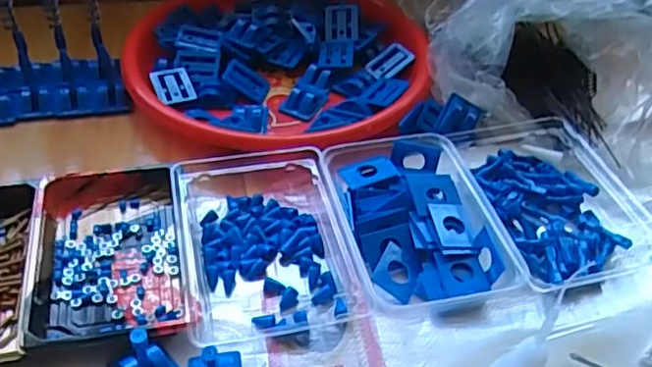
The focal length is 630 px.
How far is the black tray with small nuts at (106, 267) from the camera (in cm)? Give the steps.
Edge pixels: (106, 172), (105, 336)
Actual span ≈ 11.9 cm
Span in pixels = sqrt((106 - 105)^2 + (336 - 172)^2) = 164 px
Distance = focal length * actual span / span in pixels = 630 * 11.9 / 164 = 45.7 cm
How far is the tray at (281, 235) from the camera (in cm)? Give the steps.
Edge pixels: (258, 153), (280, 335)
Actual span ≈ 13.7 cm
Span in pixels = sqrt((280 - 258)^2 + (335 - 153)^2) = 183 px
Distance = focal length * actual span / span in pixels = 630 * 13.7 / 183 = 47.2 cm
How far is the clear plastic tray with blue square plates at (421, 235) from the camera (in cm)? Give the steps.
Edge pixels: (380, 138), (462, 310)
Actual span ≈ 14.6 cm
Span in pixels = sqrt((462 - 380)^2 + (310 - 138)^2) = 191 px
Distance = focal length * actual span / span in pixels = 630 * 14.6 / 191 = 48.2 cm
